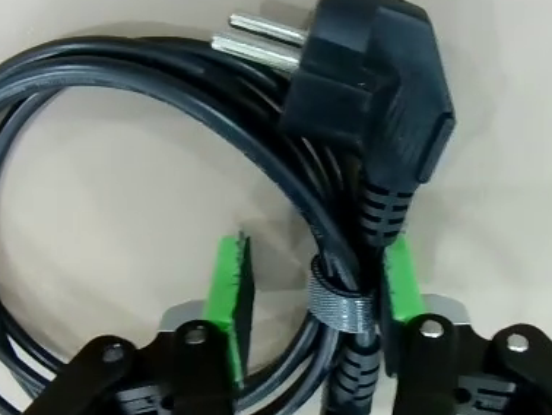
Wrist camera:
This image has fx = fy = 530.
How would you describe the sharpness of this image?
Slightly soft, but objects are clear
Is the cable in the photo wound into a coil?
Yes, the cable is wound into a coil.
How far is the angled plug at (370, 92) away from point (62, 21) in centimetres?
approximately 8.8cm
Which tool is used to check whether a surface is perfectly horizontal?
A spirit level
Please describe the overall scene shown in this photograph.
A black power cord, bundled with a grey tie, lies on a pale, plain surface. Its plug, which has two metal pins, is at the top. Two black gripper fingers with bright green pads are positioned on either side of the bundle.
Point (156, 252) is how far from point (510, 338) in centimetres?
approximately 10.7cm
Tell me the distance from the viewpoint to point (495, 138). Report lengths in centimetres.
approximately 13.5cm
